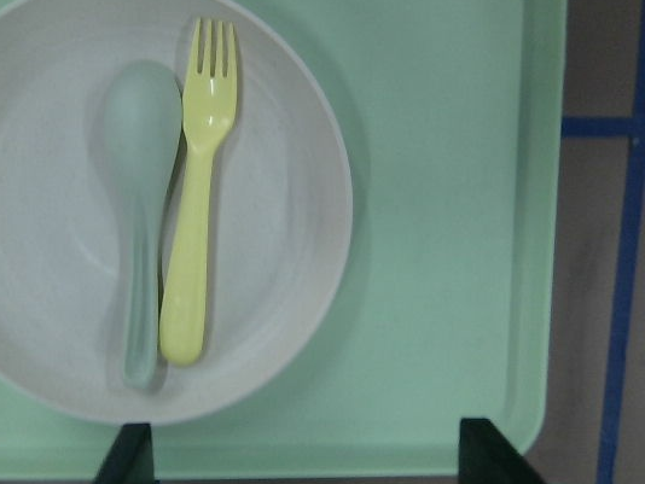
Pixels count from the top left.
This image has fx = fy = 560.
the fork @ <211, 76> target offset from fingertips ... Left: 36 mm; up: 122 mm; forward: 118 mm.
TCP to the plate @ <15, 233> along tool axis ... 123 mm.
in-plane offset from the gripper's centerline to the plate @ <15, 233> ... Left: 136 mm; up: 46 mm.
